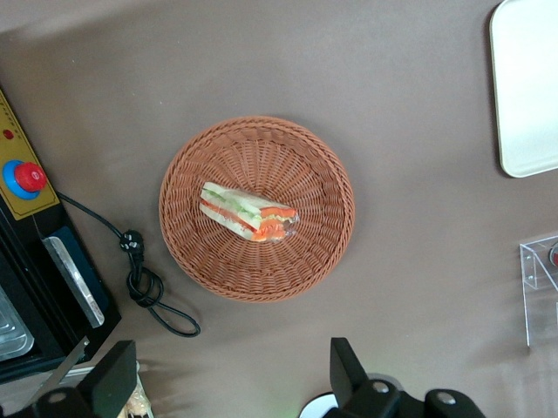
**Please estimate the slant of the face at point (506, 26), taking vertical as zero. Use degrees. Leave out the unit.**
89

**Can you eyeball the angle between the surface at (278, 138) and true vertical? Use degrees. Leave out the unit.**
31

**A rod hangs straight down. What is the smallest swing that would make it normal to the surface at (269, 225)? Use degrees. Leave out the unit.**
63

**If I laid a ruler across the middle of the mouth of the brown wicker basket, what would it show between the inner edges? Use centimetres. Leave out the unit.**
27.3

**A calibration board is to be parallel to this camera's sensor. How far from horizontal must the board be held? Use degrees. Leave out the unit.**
16

